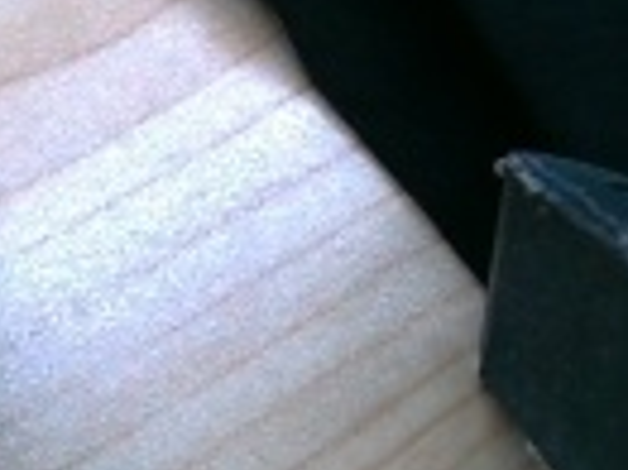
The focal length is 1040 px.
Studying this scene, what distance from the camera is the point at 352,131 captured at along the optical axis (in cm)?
12.0

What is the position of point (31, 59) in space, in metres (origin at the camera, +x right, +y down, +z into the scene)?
(-0.034, -0.021, 0.121)

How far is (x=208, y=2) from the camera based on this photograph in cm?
12.9

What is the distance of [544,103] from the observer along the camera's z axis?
0.114 meters

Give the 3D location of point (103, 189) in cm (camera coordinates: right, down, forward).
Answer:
(-2.4, -0.5, 11.5)

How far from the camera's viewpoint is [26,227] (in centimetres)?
11.1

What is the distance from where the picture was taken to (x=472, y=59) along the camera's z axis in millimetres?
118

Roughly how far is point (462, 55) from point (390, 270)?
2.5 centimetres

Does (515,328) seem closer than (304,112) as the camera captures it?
Yes

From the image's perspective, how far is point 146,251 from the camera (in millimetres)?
112

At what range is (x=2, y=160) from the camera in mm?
114

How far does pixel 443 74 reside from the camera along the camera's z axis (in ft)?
0.383

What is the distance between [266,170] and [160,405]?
3.0 cm

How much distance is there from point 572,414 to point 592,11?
52 millimetres

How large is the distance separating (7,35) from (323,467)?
0.062 meters

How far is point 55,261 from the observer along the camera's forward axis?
110 mm

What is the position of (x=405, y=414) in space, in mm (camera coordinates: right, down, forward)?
(8, 18, 109)

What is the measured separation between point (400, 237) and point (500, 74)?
2.0 centimetres

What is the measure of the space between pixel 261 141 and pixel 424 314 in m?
0.026
